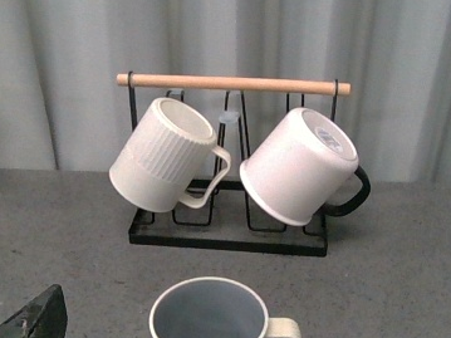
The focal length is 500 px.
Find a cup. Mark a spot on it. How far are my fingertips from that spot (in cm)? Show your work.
Where the fingertips would meet: pixel (260, 298), depth ~ 10.0 cm
Cup: pixel (173, 138), depth ~ 48.3 cm
Forward = object depth - fingertip depth = 48.3 - 10.0 = 38.3 cm
Right of the fingertips ~ -5.3 cm
Down from the fingertips ~ -6.8 cm
Total distance = sqrt(forward**2 + right**2 + down**2) = sqrt(38.3**2 + (-5.3)**2 + (-6.8)**2) = 39.3 cm
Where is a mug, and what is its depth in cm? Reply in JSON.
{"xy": [212, 324], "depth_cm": 40.7}
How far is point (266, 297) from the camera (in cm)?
50.1
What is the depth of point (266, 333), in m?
0.34
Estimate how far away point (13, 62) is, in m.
0.64
